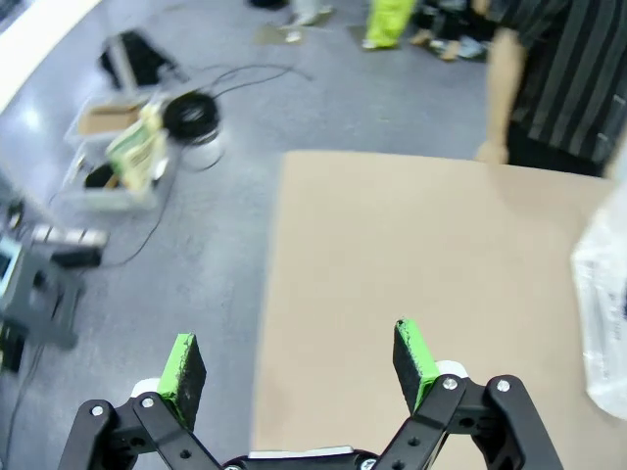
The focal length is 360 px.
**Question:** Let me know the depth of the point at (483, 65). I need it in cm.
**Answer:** It's 216.9 centimetres away.

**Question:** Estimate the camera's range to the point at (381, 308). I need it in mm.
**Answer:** 462 millimetres or so.

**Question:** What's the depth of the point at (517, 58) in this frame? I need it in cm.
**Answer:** About 53.7 centimetres from the camera.

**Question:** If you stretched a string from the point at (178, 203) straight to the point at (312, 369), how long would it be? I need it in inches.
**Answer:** ~56.2 inches

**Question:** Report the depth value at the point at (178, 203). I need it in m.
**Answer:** The depth is 1.647 metres.

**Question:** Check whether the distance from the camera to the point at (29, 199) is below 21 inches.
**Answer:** no

